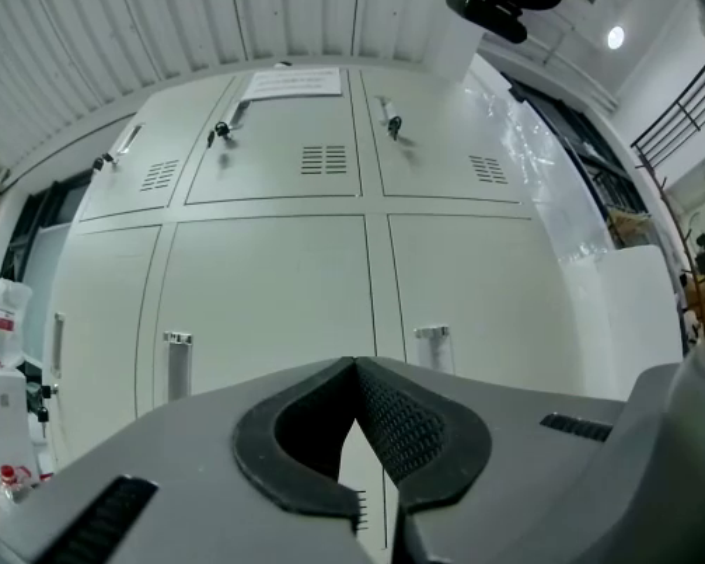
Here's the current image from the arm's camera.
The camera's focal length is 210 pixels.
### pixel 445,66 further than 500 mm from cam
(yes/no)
yes

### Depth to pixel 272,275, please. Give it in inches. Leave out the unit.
9.1

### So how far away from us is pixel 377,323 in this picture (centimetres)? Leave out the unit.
22.8

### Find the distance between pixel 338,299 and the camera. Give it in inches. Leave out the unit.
9.1

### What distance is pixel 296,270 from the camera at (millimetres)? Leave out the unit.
235

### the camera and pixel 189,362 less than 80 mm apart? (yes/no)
no

